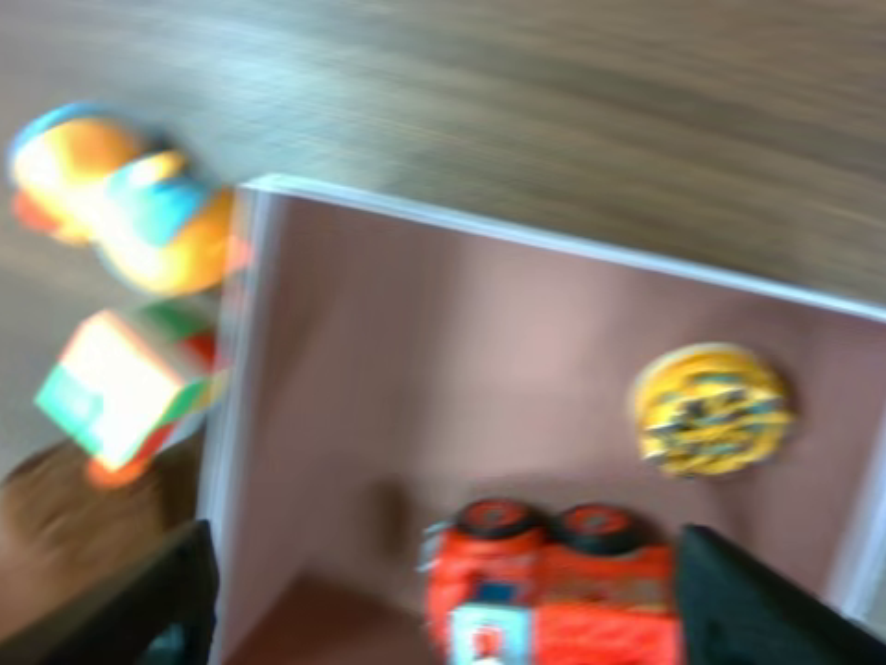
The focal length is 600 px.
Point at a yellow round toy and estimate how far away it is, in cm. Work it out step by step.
Location: (713, 418)
Edges: (695, 346), (726, 472)
Span in the image = √((726 − 695)² + (472 − 346)²) = 130 px
True span ≈ 4.8 cm
Depth = focal length × true span ÷ span in the image = 600 × 4.8 ÷ 130 = 22.2 cm
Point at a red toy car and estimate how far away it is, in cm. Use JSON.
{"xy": [550, 588], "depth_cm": 21.3}
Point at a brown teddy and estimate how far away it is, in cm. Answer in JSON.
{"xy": [74, 529], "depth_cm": 25.8}
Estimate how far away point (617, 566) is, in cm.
22.2
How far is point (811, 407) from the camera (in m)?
0.237
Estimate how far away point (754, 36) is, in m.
0.222
